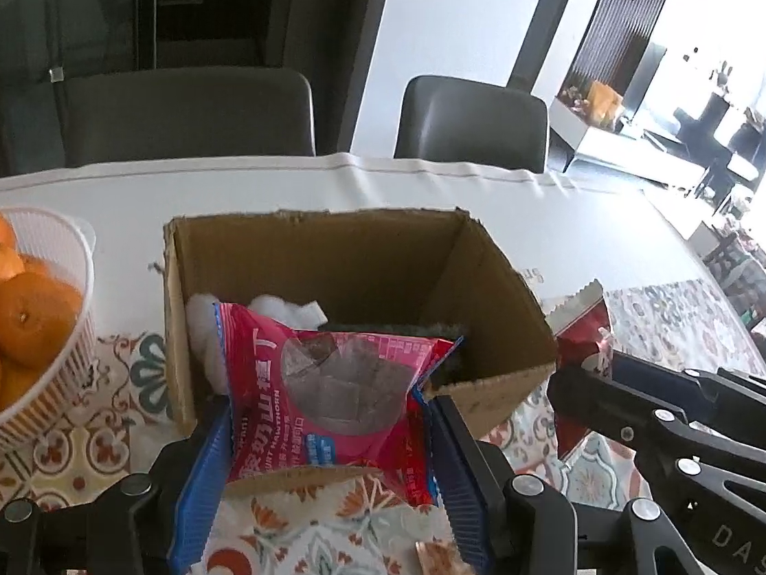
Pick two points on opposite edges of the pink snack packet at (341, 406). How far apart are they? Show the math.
Actual size: about 5.3 cm
Endpoints: (229, 391), (422, 418)
Apparent size = sqrt((422 - 229)^2 + (418 - 391)^2) = 195 px
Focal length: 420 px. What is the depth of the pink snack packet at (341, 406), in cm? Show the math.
Depth = focal length * actual size / apparent size = 420 * 5.3 / 195 = 11.4 cm
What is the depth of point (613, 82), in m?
2.261
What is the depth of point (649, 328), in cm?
50.9
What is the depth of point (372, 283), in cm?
35.7
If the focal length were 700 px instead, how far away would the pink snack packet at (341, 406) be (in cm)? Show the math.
Depth = focal length * actual size / apparent size = 700 * 5.3 / 195 = 19.0 cm
